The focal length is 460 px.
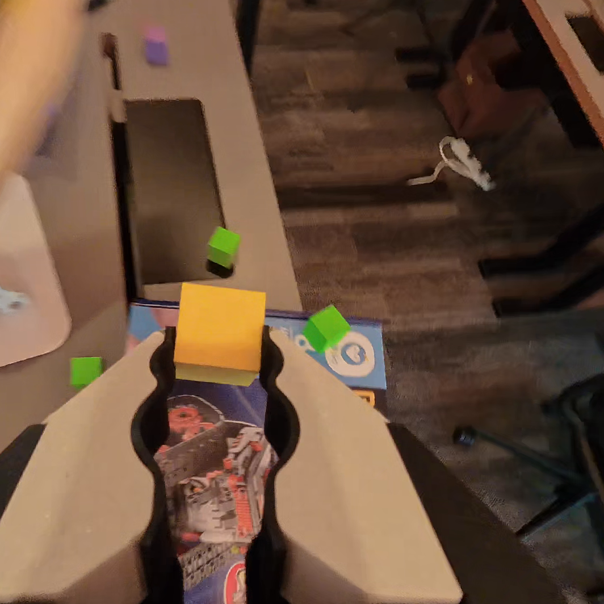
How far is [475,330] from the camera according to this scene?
6.243ft

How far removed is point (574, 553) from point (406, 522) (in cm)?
189.7

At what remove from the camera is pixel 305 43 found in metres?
2.50

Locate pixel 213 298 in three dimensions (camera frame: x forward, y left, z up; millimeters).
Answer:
(136, 27, 0)

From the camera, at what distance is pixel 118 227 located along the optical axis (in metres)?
0.48

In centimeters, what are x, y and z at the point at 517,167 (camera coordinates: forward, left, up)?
(239.9, -91.8, 55.7)

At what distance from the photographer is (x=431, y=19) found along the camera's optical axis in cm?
278.7

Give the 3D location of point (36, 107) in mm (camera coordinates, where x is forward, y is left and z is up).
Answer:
(165, 98, 70)

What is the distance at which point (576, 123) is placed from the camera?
160.9cm

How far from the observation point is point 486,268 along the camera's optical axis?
2.04 meters

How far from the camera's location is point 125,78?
58.3 cm

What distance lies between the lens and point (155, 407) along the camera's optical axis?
0.09 m

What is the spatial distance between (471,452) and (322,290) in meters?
0.77

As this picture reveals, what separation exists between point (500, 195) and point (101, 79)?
6.649ft

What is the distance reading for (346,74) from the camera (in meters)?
2.45
